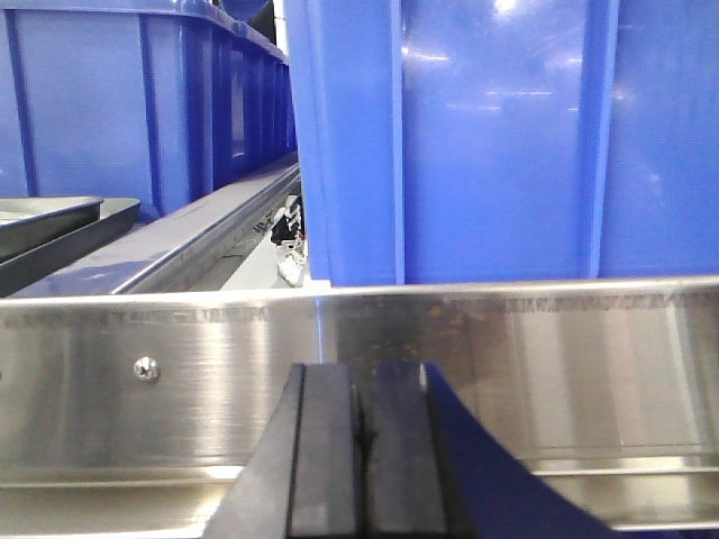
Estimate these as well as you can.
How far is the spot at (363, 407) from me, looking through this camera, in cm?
Looks like 9.9 centimetres.

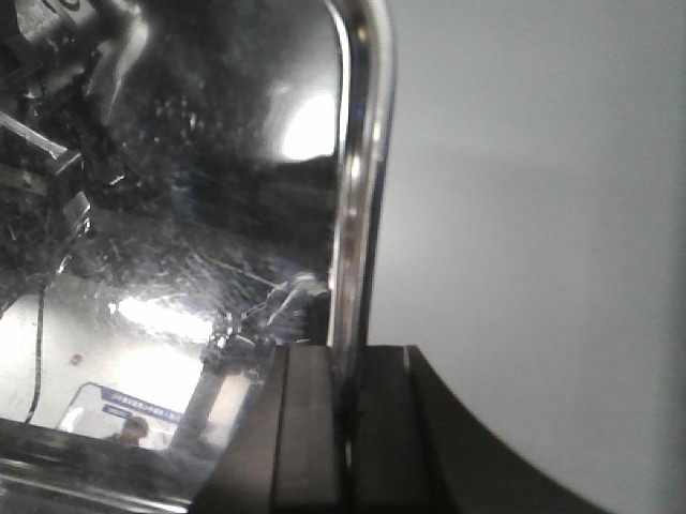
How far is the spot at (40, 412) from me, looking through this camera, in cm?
Looks like 19.6 centimetres.

